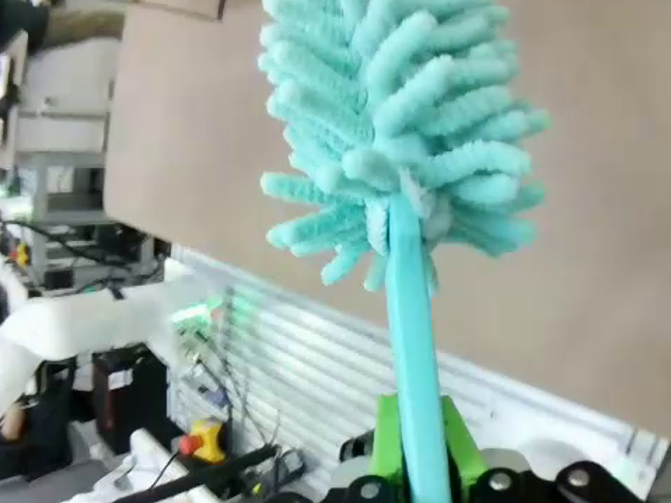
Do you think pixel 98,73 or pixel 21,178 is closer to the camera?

Pixel 21,178

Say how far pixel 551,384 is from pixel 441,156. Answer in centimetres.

Approx. 37.0 cm

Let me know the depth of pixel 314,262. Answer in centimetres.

Approx. 62.5 cm

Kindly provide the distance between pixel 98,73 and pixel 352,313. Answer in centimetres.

Approx. 333.1 cm

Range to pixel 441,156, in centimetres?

Approx. 13.6 cm

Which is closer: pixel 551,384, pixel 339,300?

Pixel 551,384

